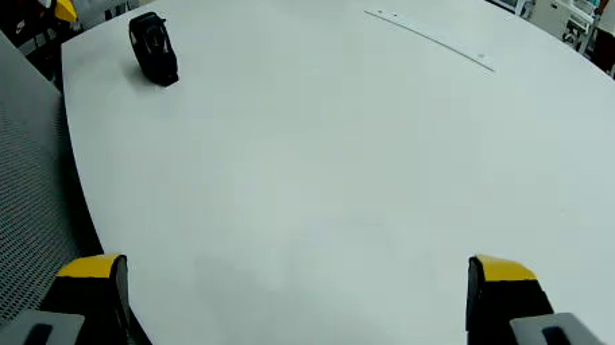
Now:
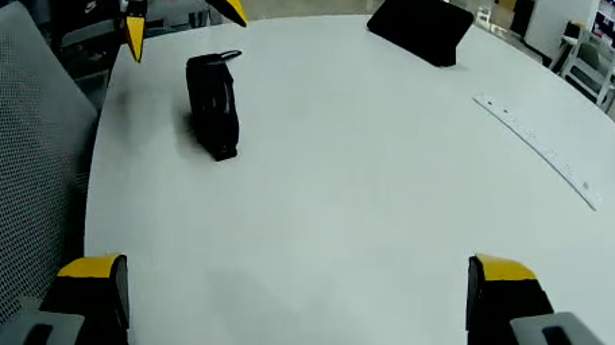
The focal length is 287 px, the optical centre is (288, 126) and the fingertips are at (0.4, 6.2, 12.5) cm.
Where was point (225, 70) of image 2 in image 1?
[160, 21]
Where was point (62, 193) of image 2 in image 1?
[49, 164]
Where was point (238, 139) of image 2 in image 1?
[177, 68]
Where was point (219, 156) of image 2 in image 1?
[165, 83]
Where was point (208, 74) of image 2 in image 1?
[147, 23]
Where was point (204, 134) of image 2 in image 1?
[150, 69]
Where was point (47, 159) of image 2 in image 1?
[29, 141]
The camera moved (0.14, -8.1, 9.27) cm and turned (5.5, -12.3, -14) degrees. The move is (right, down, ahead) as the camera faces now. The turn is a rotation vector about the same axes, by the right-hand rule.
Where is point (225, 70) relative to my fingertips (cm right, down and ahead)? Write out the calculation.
In image 1: (160, 21)
Lens distortion: too large to triangulate
Depth ≈ 28.5 cm
Right of the camera ≈ -6.4 cm
Down from the camera ≈ -5.7 cm
Offset = (right, down, depth) - fingertips = (-6.4, -5.7, 28.5) - (0.4, 6.2, 12.5) = (-6.8, -11.9, 16.0) cm
Is that point where the fingertips would close? no
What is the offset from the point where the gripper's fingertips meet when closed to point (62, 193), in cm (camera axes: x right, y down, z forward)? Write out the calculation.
In image 1: (49, 164)
Lens distortion: too large to triangulate
Depth ≈ 22.2 cm
Right of the camera ≈ -23.3 cm
Down from the camera ≈ 6.9 cm
Offset = (right, down, depth) - fingertips = (-23.3, 6.9, 22.2) - (0.4, 6.2, 12.5) = (-23.7, 0.7, 9.7) cm
Is that point where the fingertips would close? no
